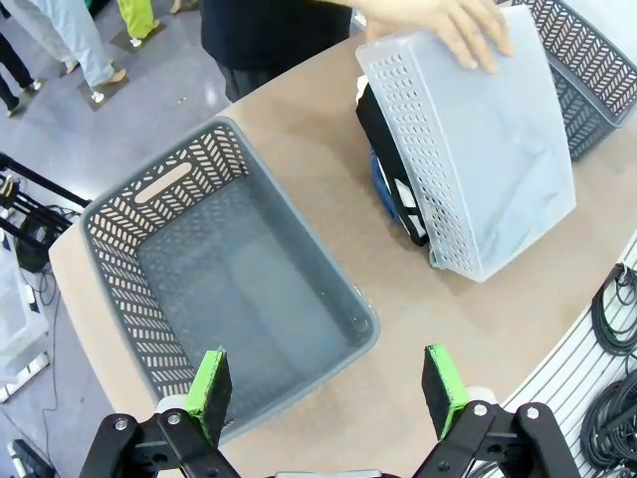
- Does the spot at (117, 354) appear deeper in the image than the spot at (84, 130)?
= No.
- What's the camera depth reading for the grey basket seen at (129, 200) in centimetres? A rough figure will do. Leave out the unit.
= 40
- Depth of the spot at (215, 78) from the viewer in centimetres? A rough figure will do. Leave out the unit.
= 172
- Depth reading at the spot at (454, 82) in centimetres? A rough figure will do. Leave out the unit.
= 30
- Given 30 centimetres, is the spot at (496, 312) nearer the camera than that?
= No.
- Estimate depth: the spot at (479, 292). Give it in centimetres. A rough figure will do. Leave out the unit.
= 43
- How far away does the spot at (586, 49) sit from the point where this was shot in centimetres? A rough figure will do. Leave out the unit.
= 47
